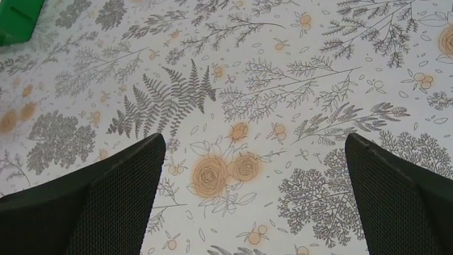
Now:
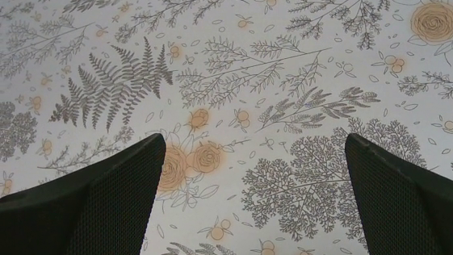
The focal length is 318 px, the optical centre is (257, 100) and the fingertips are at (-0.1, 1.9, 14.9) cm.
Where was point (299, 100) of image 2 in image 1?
[332, 114]
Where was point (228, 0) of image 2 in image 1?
[266, 26]
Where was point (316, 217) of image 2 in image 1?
[349, 225]
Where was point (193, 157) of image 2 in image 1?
[233, 167]
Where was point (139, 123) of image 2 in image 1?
[185, 136]
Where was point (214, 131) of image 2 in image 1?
[253, 142]
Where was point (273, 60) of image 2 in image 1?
[307, 78]
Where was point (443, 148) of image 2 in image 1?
out of view
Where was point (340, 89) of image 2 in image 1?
[371, 104]
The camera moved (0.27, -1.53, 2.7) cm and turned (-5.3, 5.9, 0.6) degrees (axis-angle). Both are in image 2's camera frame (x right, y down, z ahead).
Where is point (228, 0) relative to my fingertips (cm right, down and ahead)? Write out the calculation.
Same point in image 1: (266, 26)
Lens distortion: small
With the camera's turn undone = (266, 26) rotated by (5.3, -5.9, -0.6) degrees = (232, -6)
Parallax in y = -6 - 0 = -6 px, too small to triangulate
Depth by eye ≈ 33.9 cm
Right of the camera = (x - centre x) × depth / focal length = (228 - 257) × 33.9 / 318 = -3.1 cm
Down from the camera = (y - centre y) × depth / focal length = (0 - 100) × 33.9 / 318 = -10.7 cm
From the fingertips = (right, down, depth) - fingertips = (-3.1, -10.7, 33.9) - (-0.1, 1.9, 14.9) = (-3.0, -12.6, 19.0) cm
Between the fingers? no
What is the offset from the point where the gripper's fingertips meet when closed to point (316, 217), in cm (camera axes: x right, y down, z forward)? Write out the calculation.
Same point in image 1: (349, 225)
Lens distortion: small
With the camera's turn undone = (349, 225) rotated by (5.3, -5.9, -0.6) degrees = (313, 189)
Parallax in y = 189 - 217 = -28 px
Pixels from centre = 189 - 100 = 89 px
Depth = (focal length × move down - pixels from centre × move ahead) / parallax = (318 × (-1.53) - 89 × 2.7) / (-28) = (-486.54 - 240.3) / (-28) = -726.84 / (-28) = 26.0 cm
Right of the camera = (x - centre x) × depth / focal length = (316 - 257) × 26.0 / 318 = 4.8 cm
Down from the camera = (y - centre y) × depth / focal length = (217 - 100) × 26.0 / 318 = 9.6 cm
From the fingertips = (right, down, depth) - fingertips = (4.8, 9.6, 26.0) - (-0.1, 1.9, 14.9) = (4.9, 7.7, 11.1) cm
Between the fingers? no
